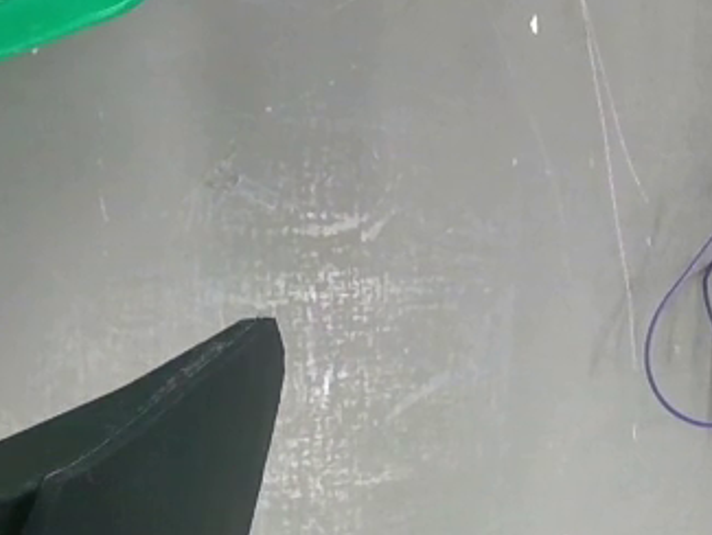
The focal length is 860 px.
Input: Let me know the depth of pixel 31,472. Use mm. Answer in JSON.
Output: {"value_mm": 89}
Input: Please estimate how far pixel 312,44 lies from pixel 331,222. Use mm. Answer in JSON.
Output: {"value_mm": 59}
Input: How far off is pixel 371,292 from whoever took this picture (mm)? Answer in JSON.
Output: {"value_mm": 303}
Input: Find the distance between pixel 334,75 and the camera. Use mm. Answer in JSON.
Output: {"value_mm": 285}
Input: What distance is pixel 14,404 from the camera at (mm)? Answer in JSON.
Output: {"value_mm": 264}
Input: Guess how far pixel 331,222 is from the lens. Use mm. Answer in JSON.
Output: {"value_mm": 293}
